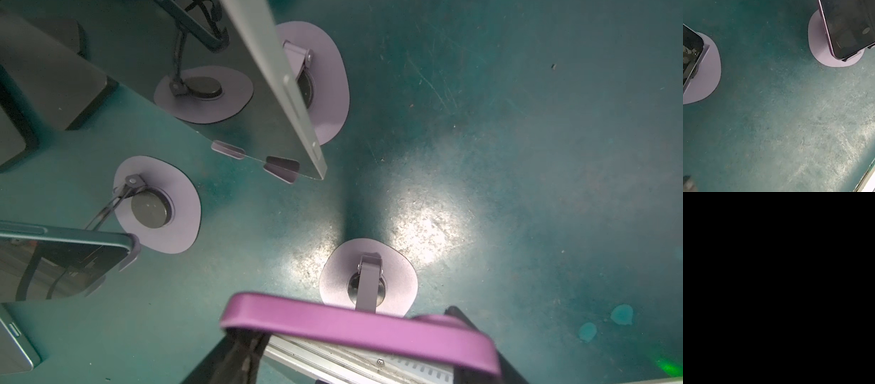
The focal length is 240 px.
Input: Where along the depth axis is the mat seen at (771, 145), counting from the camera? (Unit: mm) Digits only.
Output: 317
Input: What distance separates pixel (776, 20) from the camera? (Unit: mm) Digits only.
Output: 322
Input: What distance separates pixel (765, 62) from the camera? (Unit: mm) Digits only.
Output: 320
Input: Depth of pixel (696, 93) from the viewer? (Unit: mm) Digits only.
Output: 314
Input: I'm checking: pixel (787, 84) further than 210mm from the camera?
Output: Yes.
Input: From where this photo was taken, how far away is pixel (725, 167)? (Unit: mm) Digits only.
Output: 314
